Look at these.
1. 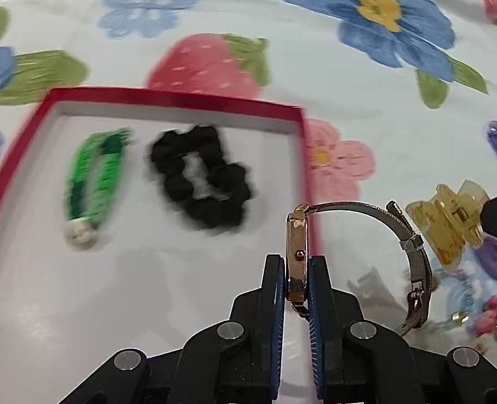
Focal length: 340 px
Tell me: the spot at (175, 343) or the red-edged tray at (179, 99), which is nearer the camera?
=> spot at (175, 343)
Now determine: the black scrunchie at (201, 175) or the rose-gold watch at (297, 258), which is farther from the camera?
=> black scrunchie
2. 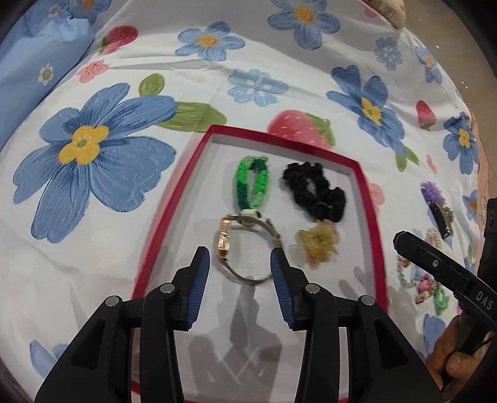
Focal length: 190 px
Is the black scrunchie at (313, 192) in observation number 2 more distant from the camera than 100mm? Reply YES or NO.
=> YES
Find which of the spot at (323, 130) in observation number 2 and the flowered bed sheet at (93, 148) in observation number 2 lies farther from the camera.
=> spot at (323, 130) in observation number 2
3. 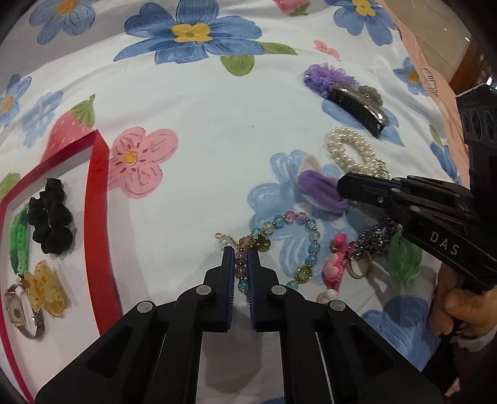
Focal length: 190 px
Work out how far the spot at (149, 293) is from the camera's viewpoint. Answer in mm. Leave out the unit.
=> 105
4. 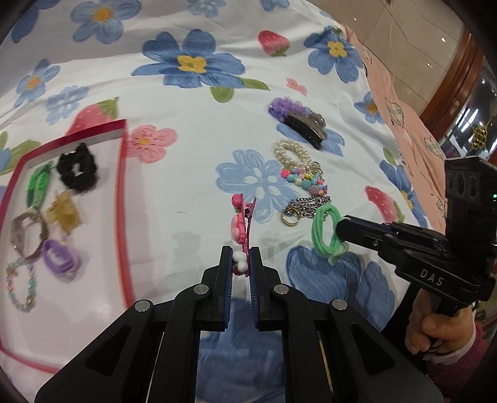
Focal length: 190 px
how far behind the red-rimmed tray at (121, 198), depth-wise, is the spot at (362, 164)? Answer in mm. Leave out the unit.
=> 190
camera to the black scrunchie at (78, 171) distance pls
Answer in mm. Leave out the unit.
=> 171
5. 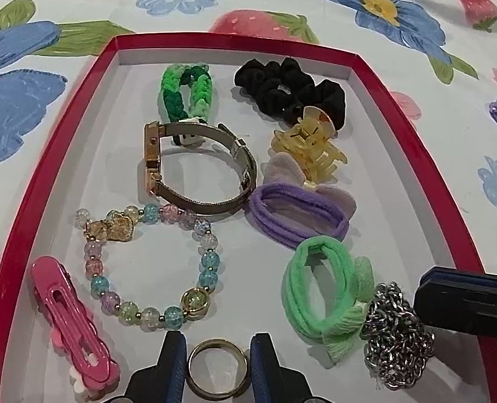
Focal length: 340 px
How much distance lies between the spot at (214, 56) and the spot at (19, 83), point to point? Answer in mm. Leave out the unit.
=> 157
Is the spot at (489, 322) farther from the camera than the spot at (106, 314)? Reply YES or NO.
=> NO
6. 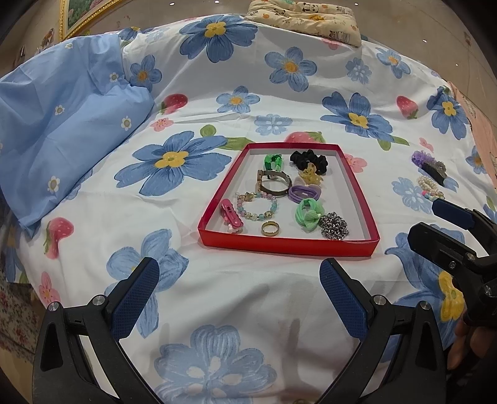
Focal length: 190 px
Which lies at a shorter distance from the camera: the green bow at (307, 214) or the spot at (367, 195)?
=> green bow at (307, 214)
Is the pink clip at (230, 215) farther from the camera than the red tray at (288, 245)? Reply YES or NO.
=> YES
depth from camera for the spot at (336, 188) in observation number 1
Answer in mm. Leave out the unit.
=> 248
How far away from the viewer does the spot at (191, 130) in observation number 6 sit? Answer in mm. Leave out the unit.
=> 533
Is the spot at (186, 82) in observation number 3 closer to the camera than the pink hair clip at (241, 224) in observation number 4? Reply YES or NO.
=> NO
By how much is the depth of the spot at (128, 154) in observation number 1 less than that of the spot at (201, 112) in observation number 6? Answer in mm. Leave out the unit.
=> 351
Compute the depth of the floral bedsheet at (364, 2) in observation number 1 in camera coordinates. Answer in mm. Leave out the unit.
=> 389
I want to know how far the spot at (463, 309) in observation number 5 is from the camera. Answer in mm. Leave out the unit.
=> 104
